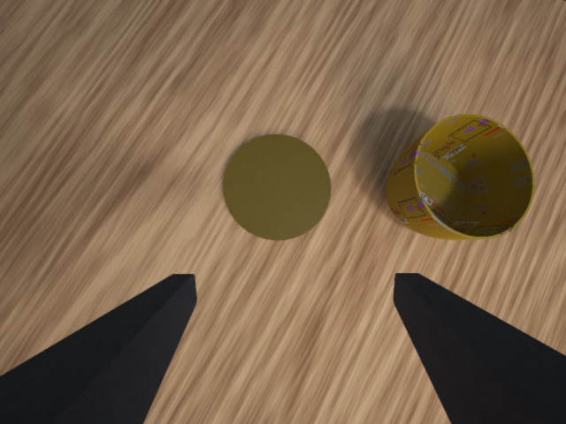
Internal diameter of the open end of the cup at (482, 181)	0.087 meters
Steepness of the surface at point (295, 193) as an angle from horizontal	0°
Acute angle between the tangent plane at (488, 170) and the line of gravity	7°
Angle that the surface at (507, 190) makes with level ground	87°
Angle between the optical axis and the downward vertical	10°
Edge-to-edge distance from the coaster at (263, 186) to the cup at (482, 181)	0.048 meters
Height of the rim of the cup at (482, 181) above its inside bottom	0.060 meters
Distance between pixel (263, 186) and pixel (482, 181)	0.187 meters
